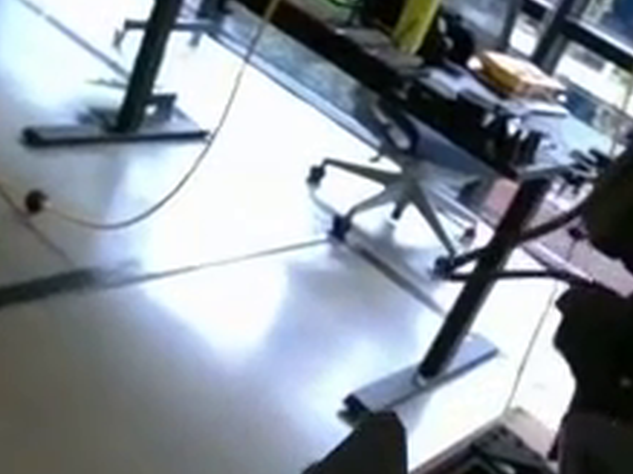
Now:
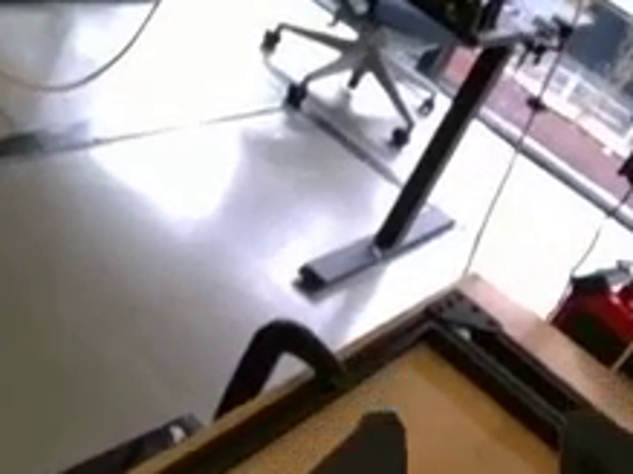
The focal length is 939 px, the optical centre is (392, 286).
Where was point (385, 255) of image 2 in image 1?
[430, 384]
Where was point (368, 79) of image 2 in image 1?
[410, 210]
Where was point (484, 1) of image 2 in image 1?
[522, 136]
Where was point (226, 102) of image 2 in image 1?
[273, 235]
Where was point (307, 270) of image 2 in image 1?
[352, 399]
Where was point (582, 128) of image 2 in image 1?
hidden
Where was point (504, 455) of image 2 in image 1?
out of view
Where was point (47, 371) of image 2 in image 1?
out of view
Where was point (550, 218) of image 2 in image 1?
hidden
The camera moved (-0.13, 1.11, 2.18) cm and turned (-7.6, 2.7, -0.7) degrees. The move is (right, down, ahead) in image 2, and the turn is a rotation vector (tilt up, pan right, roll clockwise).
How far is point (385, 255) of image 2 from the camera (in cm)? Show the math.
Match in image 1: (430, 384)
Lens distortion: small
Without the rotation = (430, 384) rotated by (7.6, -2.7, 0.7) degrees = (385, 259)
Shift in y = 259 − 255 = 4 px, too small to triangulate
Estimated depth ≈ 254.6 cm
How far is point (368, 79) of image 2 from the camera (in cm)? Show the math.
Match in image 1: (410, 210)
Lens distortion: small
Without the rotation = (410, 210) rotated by (7.6, -2.7, 0.7) degrees = (367, 82)
Shift in y = 82 − 79 = 3 px, too small to triangulate
Estimated depth ≈ 332.1 cm
